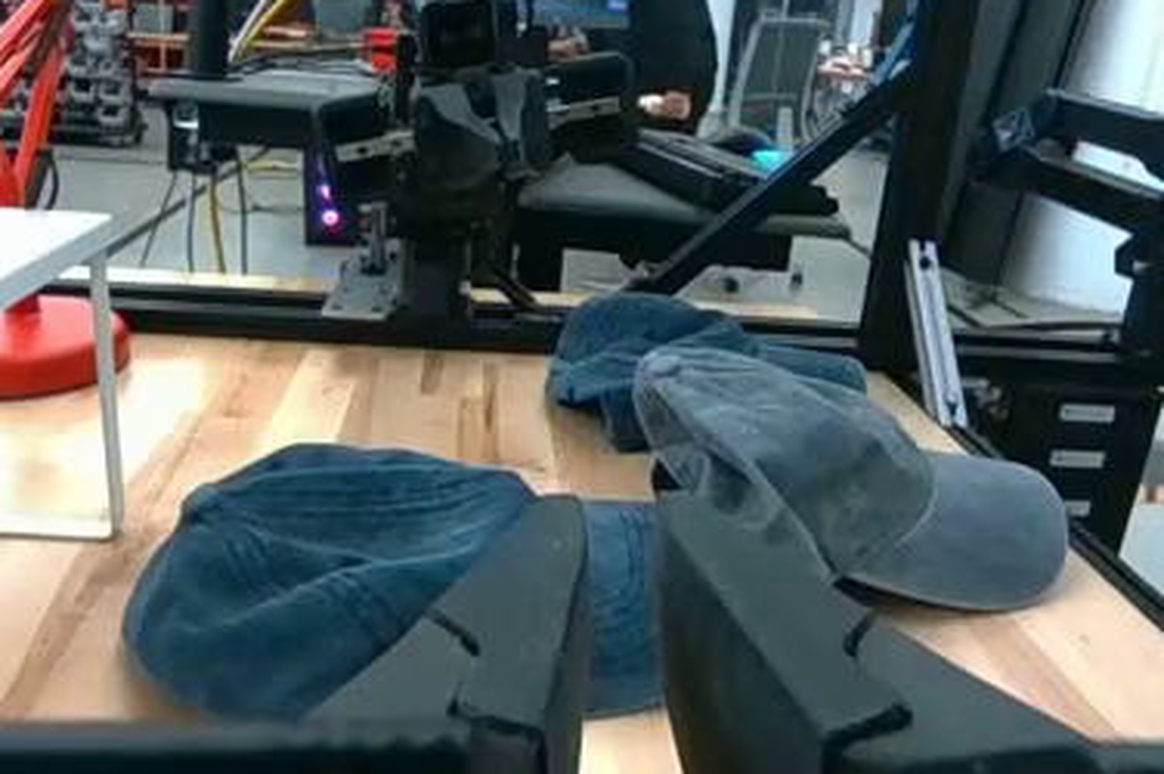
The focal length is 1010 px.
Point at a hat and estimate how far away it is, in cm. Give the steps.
Location: (936, 527)
Edge pixels: (635, 390), (1054, 576)
Apparent size = √((1054 − 635)² + (576 − 390)²) = 458 px
Actual size ≈ 20.8 cm
Depth = focal length × actual size ÷ apparent size = 1010 × 20.8 ÷ 458 = 45.9 cm
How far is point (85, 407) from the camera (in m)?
0.570
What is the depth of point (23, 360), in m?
0.582
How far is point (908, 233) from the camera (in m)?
0.776
